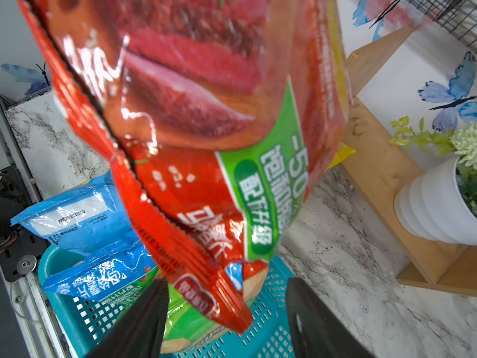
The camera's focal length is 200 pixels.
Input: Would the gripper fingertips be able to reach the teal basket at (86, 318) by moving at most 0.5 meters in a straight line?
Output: Yes
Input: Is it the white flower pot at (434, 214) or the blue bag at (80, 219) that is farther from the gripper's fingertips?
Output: white flower pot
